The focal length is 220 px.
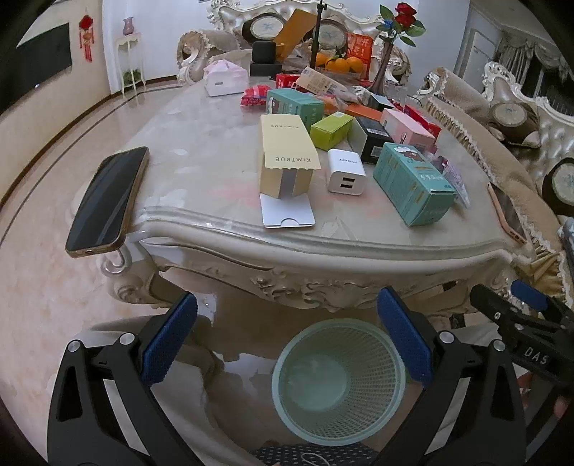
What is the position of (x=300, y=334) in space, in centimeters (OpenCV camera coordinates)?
(2.3, 17.9, 35.9)

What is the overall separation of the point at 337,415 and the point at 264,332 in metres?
0.30

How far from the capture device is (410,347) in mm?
69

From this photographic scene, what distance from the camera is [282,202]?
19.4 cm

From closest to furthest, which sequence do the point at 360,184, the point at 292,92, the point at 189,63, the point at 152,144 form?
1. the point at 360,184
2. the point at 152,144
3. the point at 292,92
4. the point at 189,63

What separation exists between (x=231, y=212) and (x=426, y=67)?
3082mm

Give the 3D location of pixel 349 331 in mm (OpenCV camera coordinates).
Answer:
(123, 195, 393)

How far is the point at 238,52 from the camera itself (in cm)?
115.6

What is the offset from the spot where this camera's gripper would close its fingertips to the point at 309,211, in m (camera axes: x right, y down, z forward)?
(0.020, -0.053, 0.060)

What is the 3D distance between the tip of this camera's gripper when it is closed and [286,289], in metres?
0.17

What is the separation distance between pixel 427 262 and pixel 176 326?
0.21m

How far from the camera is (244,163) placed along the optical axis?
23.6 cm

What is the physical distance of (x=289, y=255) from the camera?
0.18 m

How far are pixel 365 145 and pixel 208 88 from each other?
0.37m

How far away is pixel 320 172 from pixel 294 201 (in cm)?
6.5

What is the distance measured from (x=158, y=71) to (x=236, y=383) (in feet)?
12.19

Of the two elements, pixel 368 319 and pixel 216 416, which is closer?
pixel 216 416

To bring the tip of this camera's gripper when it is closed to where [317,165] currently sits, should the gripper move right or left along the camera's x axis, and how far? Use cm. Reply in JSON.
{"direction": "right", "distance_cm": 2.5}

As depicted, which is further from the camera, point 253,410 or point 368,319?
point 368,319

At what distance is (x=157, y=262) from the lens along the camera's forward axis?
0.980 feet

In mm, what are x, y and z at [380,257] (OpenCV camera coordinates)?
(83, 22, 182)

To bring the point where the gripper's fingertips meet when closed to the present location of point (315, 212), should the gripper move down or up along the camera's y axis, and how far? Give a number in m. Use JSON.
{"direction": "up", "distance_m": 0.053}

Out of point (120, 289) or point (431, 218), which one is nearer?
point (431, 218)

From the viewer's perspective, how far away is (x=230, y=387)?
1.501ft

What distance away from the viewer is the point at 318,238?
0.594ft

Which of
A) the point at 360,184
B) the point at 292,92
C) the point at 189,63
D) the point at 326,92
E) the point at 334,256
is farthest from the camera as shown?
the point at 189,63

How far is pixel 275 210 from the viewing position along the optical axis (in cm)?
18.7
